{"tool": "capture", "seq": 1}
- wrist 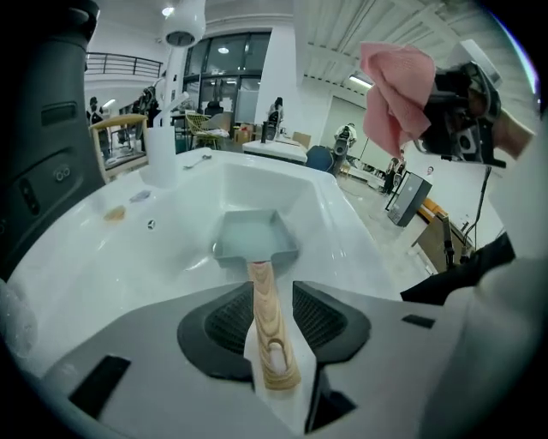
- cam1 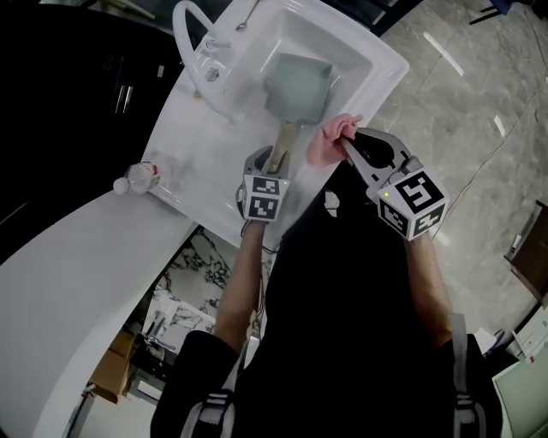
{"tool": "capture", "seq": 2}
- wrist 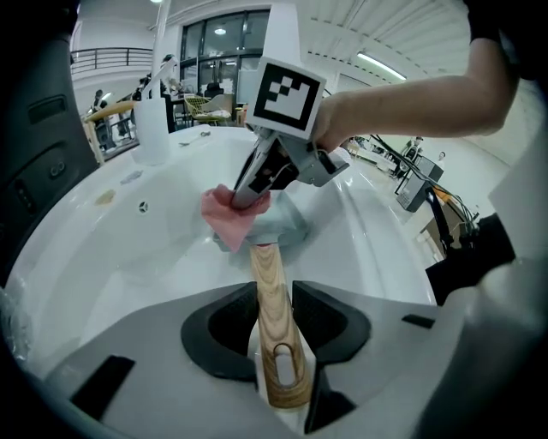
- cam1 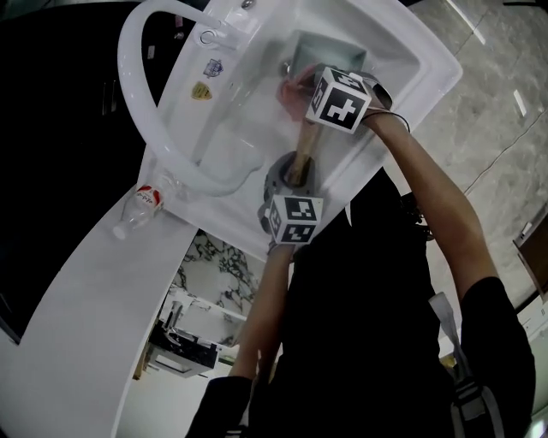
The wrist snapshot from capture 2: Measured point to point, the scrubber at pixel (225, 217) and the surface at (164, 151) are 180 mm apart.
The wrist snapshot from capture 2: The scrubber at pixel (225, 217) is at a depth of 182 mm.
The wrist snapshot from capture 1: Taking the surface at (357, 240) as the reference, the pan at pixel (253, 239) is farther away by 157 mm.
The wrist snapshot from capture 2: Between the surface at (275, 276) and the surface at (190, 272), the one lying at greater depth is the surface at (190, 272).
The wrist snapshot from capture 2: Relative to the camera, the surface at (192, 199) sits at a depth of 261 mm.
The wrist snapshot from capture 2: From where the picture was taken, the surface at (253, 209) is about 197 mm away.
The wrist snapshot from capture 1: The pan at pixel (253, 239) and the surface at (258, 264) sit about 141 mm from each other.
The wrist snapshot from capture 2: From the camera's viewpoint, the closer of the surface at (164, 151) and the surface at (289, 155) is the surface at (289, 155).
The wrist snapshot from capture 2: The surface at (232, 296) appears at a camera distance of 79 mm.
